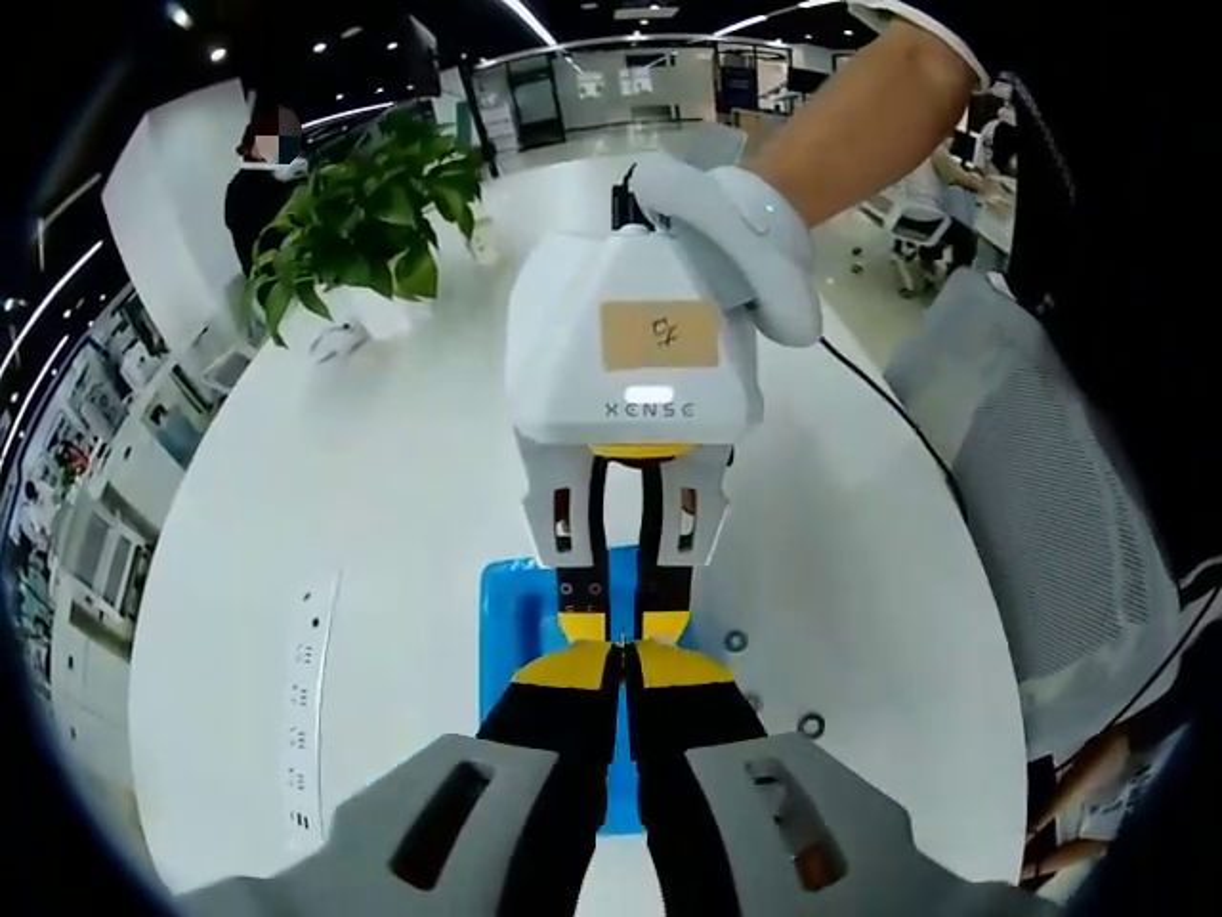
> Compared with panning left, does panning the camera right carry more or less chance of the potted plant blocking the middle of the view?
Less
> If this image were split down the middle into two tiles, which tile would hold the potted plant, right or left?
Left
